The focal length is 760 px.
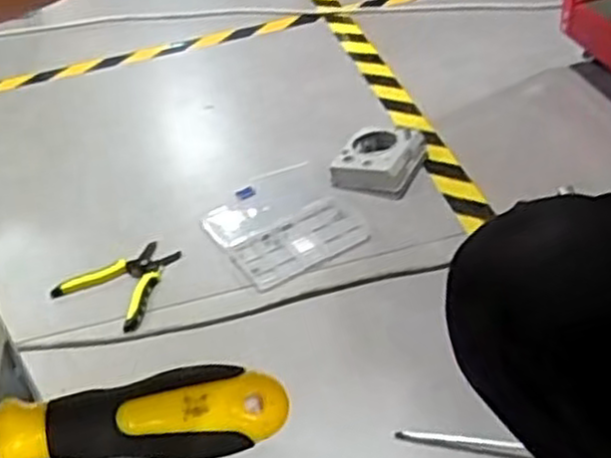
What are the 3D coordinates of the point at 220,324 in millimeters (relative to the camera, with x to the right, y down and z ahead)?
(-102, 114, 906)

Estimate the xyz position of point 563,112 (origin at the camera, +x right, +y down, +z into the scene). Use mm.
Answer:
(388, -176, 1152)

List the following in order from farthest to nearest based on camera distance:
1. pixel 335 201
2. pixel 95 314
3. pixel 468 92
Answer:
pixel 468 92, pixel 335 201, pixel 95 314

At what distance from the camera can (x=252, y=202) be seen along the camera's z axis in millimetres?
1080

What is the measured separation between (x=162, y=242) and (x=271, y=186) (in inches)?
7.23

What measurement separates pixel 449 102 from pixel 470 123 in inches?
3.21

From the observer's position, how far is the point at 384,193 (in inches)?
41.39

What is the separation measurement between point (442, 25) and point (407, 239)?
578 millimetres

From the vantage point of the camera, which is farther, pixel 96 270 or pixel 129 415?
pixel 96 270

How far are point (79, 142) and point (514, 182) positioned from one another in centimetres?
73.7

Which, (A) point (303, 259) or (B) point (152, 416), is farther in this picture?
(A) point (303, 259)

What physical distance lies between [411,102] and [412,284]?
0.444 m

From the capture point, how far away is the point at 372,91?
4.242ft

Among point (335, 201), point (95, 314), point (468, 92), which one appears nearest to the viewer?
point (95, 314)

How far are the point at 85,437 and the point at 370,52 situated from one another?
120.8cm

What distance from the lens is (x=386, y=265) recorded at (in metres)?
0.950

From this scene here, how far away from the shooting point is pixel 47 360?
882 mm

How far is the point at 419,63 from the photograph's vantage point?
1.321 m

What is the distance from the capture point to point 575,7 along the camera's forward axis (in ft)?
3.936

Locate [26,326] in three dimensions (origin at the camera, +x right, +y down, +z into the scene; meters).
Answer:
(-0.350, 0.122, 0.940)

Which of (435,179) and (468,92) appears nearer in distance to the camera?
(435,179)

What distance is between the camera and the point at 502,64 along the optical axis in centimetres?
129.5

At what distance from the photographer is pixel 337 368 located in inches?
33.64
